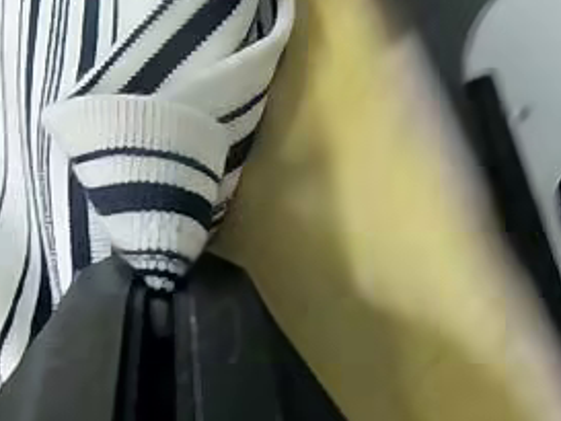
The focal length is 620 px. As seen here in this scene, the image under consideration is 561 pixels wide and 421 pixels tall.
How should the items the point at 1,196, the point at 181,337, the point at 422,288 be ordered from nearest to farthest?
the point at 181,337 → the point at 422,288 → the point at 1,196

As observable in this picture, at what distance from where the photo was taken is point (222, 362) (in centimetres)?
6.5

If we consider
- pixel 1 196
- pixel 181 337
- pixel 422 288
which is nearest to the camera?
pixel 181 337

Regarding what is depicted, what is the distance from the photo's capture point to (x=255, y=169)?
0.102m

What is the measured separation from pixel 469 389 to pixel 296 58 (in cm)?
5.4

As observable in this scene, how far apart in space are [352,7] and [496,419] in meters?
0.064

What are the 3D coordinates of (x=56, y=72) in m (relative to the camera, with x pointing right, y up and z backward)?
(-0.046, 0.028, -0.123)

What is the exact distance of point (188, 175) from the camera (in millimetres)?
81

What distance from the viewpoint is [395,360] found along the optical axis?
0.088 m

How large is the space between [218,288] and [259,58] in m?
0.040

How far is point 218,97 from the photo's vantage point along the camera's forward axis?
0.097 m

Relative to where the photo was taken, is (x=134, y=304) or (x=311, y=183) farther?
(x=311, y=183)

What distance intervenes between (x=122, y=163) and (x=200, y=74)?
0.024 metres

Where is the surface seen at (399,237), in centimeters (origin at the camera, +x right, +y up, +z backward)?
(1.7, -0.4, -9.2)

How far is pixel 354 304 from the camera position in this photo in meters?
0.092

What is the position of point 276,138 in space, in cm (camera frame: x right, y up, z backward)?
(-0.1, 1.2, -10.1)

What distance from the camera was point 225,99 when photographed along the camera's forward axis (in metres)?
0.097

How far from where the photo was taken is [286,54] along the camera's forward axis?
0.332 ft

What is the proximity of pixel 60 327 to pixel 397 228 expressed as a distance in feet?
0.162

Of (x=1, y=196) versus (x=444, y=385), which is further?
(x=1, y=196)

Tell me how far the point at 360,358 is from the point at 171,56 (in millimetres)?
53

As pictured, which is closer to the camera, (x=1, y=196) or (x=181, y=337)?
(x=181, y=337)

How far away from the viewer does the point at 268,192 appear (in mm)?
101
